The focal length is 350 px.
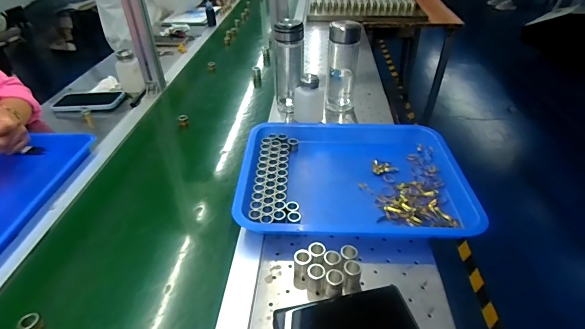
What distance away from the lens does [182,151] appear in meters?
1.039

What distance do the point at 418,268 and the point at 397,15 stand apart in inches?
54.76

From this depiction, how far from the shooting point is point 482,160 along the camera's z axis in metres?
2.006

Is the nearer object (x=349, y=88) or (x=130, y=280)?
(x=130, y=280)

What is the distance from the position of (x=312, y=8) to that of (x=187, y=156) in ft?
3.145

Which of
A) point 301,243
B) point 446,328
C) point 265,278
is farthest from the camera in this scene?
point 301,243

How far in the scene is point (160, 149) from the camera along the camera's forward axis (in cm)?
101.4

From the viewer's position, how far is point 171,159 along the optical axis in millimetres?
1034

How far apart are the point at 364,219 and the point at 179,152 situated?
2.175ft

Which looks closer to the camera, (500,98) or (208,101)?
(208,101)

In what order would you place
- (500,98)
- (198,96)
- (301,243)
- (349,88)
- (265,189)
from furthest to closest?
1. (500,98)
2. (198,96)
3. (349,88)
4. (265,189)
5. (301,243)

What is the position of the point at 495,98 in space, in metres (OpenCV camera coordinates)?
(1.439, -0.466, 2.508)

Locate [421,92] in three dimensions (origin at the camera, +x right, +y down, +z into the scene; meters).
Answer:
(0.872, -0.486, 2.386)

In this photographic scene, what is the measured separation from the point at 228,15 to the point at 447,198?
4.221 feet

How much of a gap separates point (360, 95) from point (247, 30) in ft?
2.455

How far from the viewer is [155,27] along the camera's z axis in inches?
59.04

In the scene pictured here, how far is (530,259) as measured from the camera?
4.920 ft

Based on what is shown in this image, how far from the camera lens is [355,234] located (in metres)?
0.541

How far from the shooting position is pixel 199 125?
1.025m

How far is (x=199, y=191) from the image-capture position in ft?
3.576

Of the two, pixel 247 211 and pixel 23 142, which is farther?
pixel 23 142

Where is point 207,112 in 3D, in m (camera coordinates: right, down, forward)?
(-0.244, -0.150, 1.016)

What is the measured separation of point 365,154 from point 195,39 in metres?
0.887
